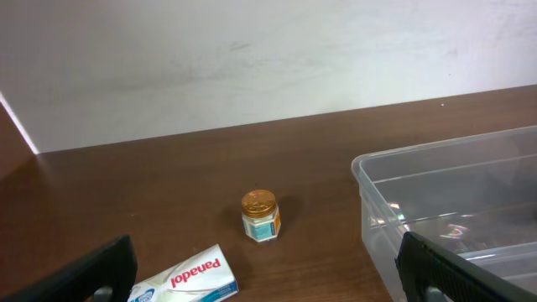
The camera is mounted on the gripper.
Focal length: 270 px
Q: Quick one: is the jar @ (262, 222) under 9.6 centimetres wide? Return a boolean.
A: True
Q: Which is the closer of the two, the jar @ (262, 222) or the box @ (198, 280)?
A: The box is nearer the lens.
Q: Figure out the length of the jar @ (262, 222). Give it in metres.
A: Around 0.061 metres, longest side.
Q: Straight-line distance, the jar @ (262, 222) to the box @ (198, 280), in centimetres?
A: The distance is about 8.8 centimetres.
